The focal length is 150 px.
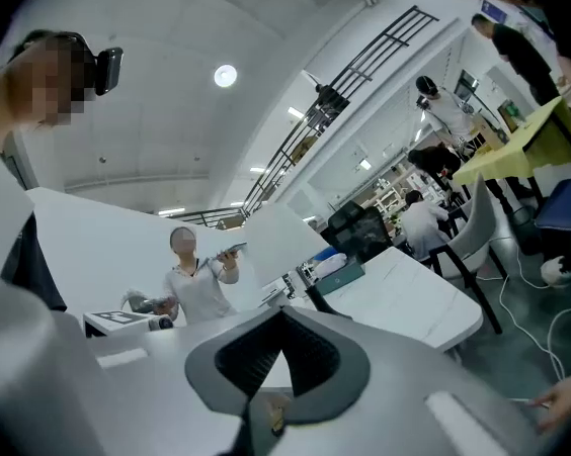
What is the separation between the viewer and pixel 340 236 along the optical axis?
1.383 meters

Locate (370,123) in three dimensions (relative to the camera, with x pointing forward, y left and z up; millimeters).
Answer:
(2514, -1677, 2107)

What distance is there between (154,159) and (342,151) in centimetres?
562.7

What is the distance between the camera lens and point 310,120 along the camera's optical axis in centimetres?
329.1

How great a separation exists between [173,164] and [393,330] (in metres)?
6.355

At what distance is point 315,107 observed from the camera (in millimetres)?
3047

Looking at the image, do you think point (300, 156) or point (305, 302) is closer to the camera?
point (305, 302)

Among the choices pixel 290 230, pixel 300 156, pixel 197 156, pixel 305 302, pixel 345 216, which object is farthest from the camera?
pixel 197 156

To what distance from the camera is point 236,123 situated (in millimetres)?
4129

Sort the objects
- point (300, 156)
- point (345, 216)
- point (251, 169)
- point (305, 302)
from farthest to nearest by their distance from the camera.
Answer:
point (251, 169) → point (300, 156) → point (345, 216) → point (305, 302)

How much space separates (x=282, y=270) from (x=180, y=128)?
542.0cm

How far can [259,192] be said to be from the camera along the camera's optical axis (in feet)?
16.693

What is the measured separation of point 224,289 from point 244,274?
0.449 metres

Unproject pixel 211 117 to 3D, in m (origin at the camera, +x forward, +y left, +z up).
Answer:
(3.688, 2.160, 3.224)

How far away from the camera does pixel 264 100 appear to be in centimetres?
374.4

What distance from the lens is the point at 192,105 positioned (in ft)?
10.443

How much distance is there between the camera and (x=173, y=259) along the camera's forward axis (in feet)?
5.585

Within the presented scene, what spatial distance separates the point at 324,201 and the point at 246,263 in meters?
2.041

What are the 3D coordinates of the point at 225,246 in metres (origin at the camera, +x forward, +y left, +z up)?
(2.403, 0.986, -0.294)

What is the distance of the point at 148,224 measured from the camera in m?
1.726

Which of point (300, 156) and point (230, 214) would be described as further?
point (230, 214)

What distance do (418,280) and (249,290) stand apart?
7.173ft
